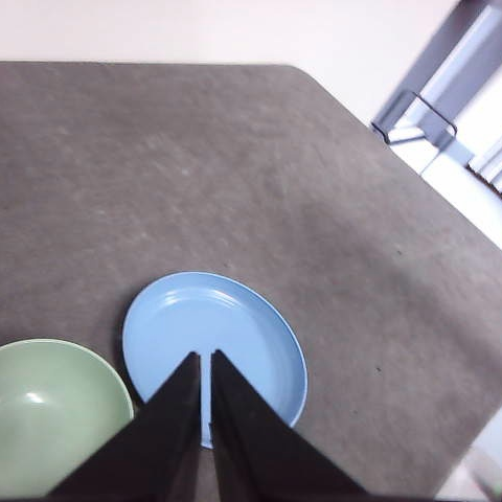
* **axial distance tip to the bowl at (32, 419):** 21.7 cm
* **L/R of the bowl at (32, 419) w.r.t. gripper:** left
* **lateral correction for the plate at (214, 316):** 0.8 cm to the right
* **the plate at (214, 316) ahead of fingertips along the gripper's axis:** 37.1 cm
